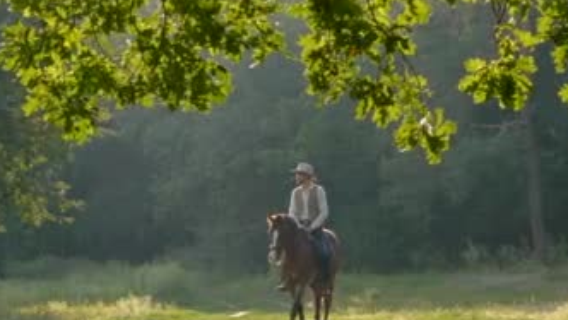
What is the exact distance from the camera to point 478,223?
57.2m

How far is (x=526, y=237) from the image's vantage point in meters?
56.7

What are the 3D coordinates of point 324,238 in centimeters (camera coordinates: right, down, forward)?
(79, 154, 2567)

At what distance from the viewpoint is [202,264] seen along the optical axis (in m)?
65.4

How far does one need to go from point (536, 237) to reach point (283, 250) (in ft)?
97.2

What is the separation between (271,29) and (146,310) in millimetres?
22898

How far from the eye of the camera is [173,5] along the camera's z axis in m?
10.4

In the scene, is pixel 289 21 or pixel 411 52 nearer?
pixel 411 52

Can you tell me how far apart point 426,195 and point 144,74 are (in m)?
45.6

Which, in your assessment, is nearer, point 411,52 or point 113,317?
point 411,52

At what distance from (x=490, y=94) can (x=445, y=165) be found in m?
44.8

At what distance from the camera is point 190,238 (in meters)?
71.9

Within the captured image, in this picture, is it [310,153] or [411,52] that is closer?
[411,52]

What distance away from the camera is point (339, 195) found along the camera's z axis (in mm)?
60741

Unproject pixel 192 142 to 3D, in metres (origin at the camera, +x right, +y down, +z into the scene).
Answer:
(-4.68, -0.88, 66.89)

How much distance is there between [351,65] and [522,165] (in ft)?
144

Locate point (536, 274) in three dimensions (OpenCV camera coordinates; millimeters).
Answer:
(8980, 4091, 47092)

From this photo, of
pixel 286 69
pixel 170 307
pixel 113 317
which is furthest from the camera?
pixel 286 69

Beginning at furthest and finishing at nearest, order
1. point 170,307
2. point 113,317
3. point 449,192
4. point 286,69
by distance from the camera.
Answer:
point 286,69
point 449,192
point 170,307
point 113,317

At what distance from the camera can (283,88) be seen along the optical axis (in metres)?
65.8

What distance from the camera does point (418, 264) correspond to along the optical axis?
5749 centimetres

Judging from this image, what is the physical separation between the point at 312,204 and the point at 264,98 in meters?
39.7

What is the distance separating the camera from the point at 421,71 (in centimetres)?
5789
